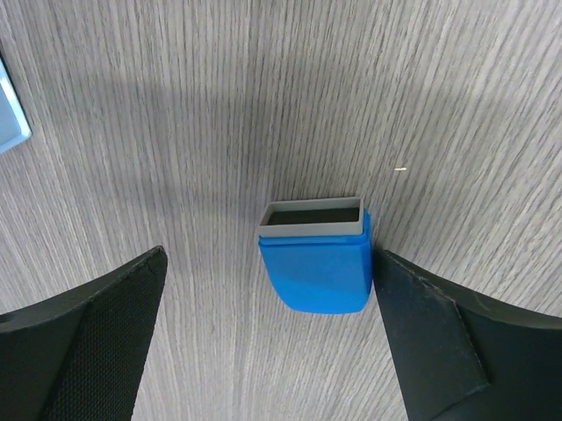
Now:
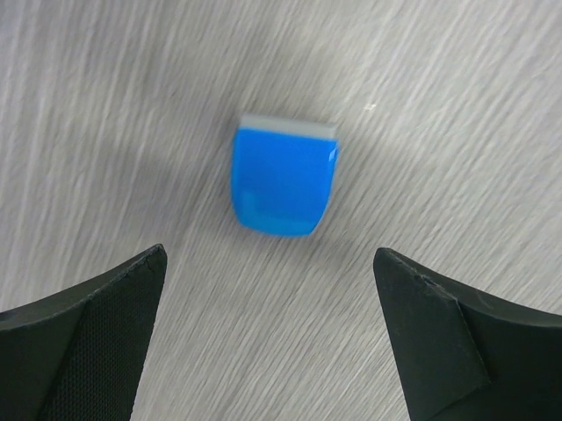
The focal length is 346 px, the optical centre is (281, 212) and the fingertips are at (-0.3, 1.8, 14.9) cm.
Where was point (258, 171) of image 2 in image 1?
[291, 273]
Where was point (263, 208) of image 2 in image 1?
[306, 301]
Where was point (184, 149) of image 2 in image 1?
[223, 239]
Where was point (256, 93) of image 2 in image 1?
[272, 181]
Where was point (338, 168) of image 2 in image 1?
[380, 234]
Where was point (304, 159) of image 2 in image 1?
[333, 258]
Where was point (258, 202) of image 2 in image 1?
[300, 295]
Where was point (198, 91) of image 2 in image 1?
[215, 191]
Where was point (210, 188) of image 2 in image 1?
[258, 266]
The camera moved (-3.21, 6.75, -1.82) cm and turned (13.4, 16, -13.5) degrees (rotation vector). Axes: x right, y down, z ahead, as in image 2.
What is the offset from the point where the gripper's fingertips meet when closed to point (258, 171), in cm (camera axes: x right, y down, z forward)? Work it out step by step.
Same point in image 1: (291, 273)
Lens distortion: small
With the camera's turn undone = (291, 273) rotated by (-13.4, -16, 13.5) degrees = (163, 354)
Disparity in y = 354 - 171 = 183 px
Pixels from centre = 354 - 212 = 142 px
Depth = (focal length × move down - pixels from centre × move ahead) / disparity = (346 × 6.75 - 142 × (-1.82)) / 183 = (2335.5 - (-258.44)) / 183 = 2593.94 / 183 = 14.2 cm
Right of the camera = (x - centre x) × depth / focal length = (258 - 281) × 14.2 / 346 = -0.9 cm
Down from the camera = (y - centre y) × depth / focal length = (171 - 212) × 14.2 / 346 = -1.7 cm
Offset = (right, down, depth) - fingertips = (-0.9, -1.7, 14.2) - (-0.3, 1.8, 14.9) = (-0.6, -3.5, -0.7) cm
Would closing now pinch that exact spot? no
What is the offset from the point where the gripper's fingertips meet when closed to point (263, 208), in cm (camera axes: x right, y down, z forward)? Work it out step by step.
Same point in image 1: (306, 301)
Lens distortion: small
With the camera's turn undone = (306, 301) rotated by (-13.4, -16, 13.5) degrees = (171, 390)
Disparity in y = 390 - 208 = 182 px
Pixels from centre = 390 - 212 = 178 px
Depth = (focal length × move down - pixels from centre × move ahead) / disparity = (346 × 6.75 - 178 × (-1.82)) / 182 = (2335.5 - (-323.96)) / 182 = 2659.46 / 182 = 14.6 cm
Right of the camera = (x - centre x) × depth / focal length = (263 - 281) × 14.6 / 346 = -0.8 cm
Down from the camera = (y - centre y) × depth / focal length = (208 - 212) × 14.6 / 346 = -0.2 cm
Offset = (right, down, depth) - fingertips = (-0.8, -0.2, 14.6) - (-0.3, 1.8, 14.9) = (-0.5, -2.0, -0.3) cm
Would closing now pinch that exact spot? maybe
